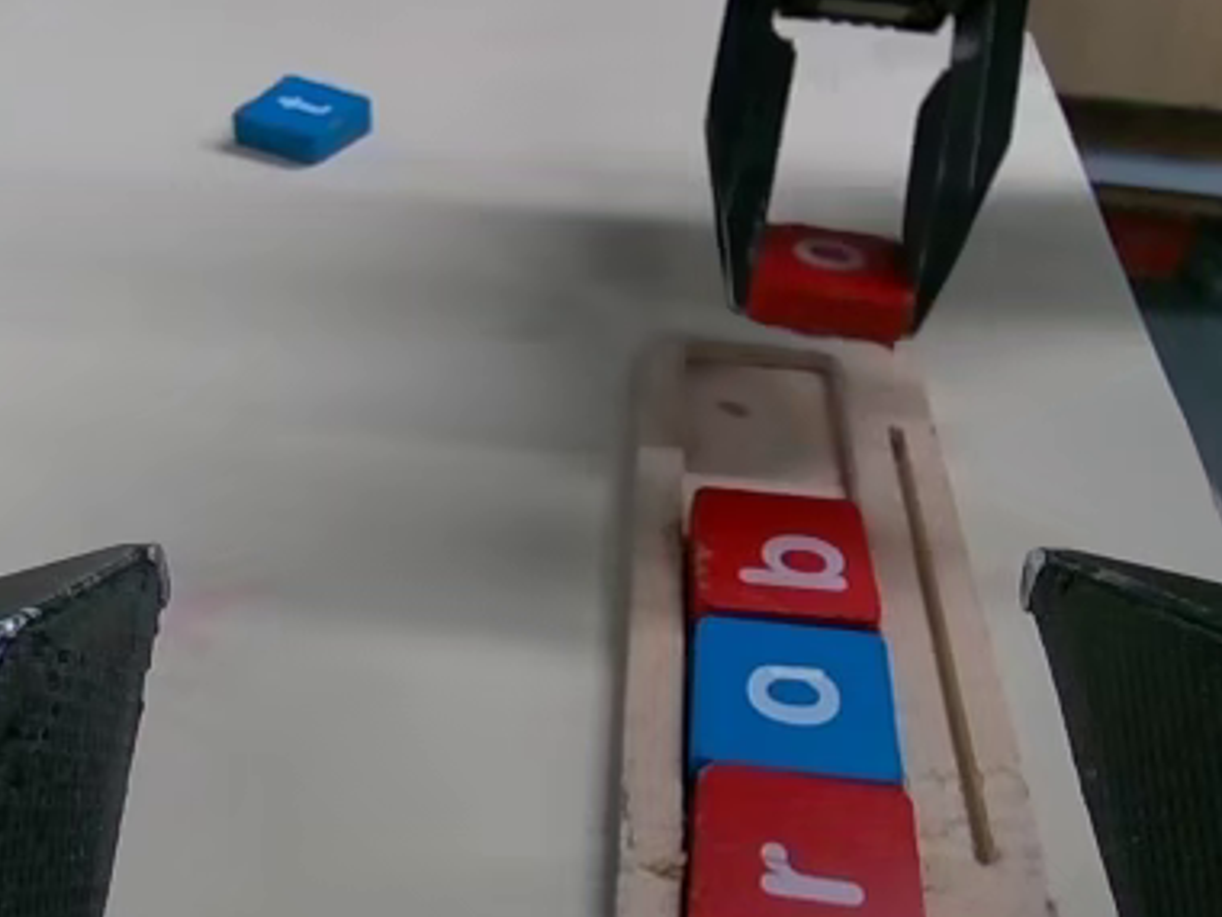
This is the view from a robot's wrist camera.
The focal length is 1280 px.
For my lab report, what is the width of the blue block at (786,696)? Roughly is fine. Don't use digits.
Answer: three centimetres
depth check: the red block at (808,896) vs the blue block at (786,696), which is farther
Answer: the blue block
